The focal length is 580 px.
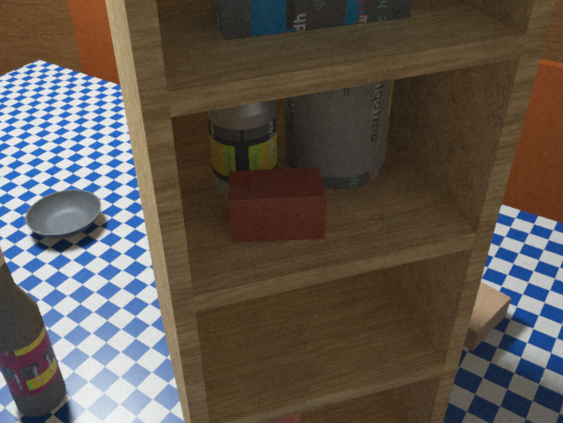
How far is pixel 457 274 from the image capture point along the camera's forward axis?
1.569ft

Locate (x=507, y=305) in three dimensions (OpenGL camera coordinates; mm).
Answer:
(288, -119, -779)

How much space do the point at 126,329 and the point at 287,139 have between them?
0.42 meters

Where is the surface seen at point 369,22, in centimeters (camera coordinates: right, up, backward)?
(5.5, 12.0, -37.2)

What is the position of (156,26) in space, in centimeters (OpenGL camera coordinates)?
(-6.0, 9.0, -27.4)

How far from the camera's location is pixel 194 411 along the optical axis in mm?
459

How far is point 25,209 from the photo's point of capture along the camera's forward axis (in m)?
0.98

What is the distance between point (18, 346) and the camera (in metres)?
0.59

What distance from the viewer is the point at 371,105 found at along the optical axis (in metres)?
0.44

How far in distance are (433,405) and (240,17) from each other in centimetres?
40.8

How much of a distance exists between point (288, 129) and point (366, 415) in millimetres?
355

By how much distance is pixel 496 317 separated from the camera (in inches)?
30.05

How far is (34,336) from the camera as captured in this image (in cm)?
60.5

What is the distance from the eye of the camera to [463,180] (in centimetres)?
44.2

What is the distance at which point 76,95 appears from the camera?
4.414 feet
